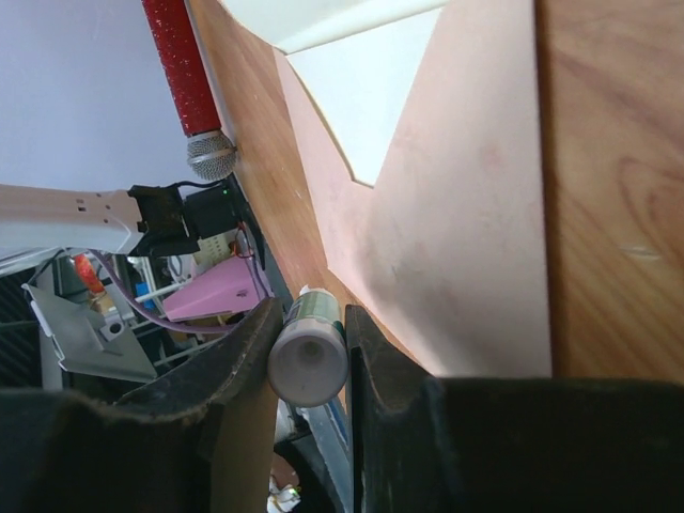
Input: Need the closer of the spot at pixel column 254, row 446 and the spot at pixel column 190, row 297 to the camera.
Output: The spot at pixel column 254, row 446
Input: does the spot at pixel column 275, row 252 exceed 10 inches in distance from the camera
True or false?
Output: True
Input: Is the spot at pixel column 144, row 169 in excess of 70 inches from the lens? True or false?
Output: False
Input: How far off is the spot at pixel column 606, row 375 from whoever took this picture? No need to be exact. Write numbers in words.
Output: Three inches
